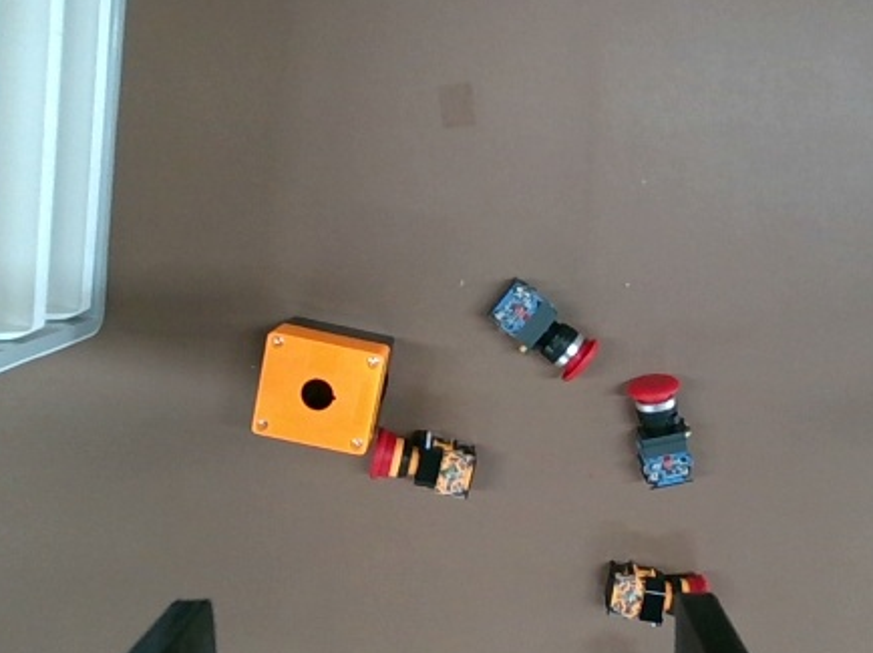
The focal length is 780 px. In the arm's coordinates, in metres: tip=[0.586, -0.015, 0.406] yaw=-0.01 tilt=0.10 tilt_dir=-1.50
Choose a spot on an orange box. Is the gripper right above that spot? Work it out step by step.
Orange box: at (320, 390)
Where the gripper would land: (480, 300)
Gap right in the picture ≈ -0.108 m
Gap up in the picture ≈ -0.051 m
Picture right, in the arm's axes = (cos(yaw), sin(yaw)) = (cos(-0.01), sin(-0.01)) = (1.000, -0.010)
Picture up, in the arm's axes = (-sin(yaw), cos(yaw)) = (0.010, 1.000)
Move = gap right · picture right + gap up · picture up = -0.108 · (1.000, -0.010) + (-0.051) · (0.010, 1.000) = (-0.109, -0.050) m
New position = tip + move = (0.586, -0.015) + (-0.109, -0.050) = (0.477, -0.065) m
Length of the move = √((-0.109)² + (-0.050)²) = 0.120 m
Lined up (within 0.02 m)? 0.120 ≥ 0.02, so no
